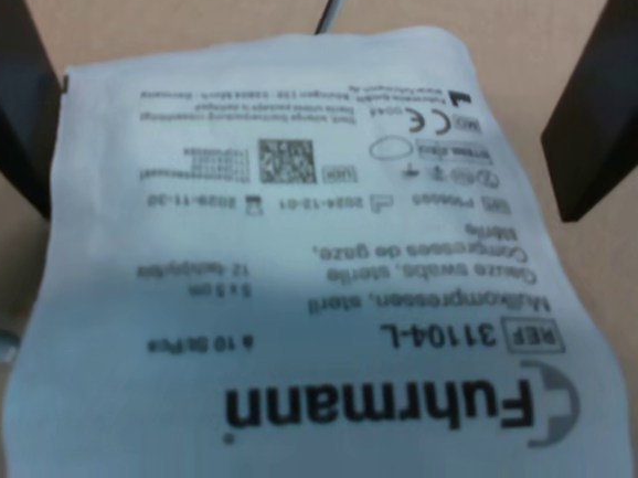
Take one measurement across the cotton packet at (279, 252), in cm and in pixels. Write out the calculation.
True span ≈ 6.9 cm
Opposite edges: (49, 252), (555, 252)
Span in pixels = 555 − 49 = 506 px
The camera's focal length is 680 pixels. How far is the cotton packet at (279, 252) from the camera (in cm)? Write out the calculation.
Distance from the camera = focal length × true span / span in pixels = 680 × 6.9 / 506 = 9.3 cm
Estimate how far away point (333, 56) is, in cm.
11.4
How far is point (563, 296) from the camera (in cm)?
9.0
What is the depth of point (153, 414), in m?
0.077
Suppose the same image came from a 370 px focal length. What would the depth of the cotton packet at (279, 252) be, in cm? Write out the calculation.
Distance from the camera = focal length × true span / span in pixels = 370 × 6.9 / 506 = 5.0 cm
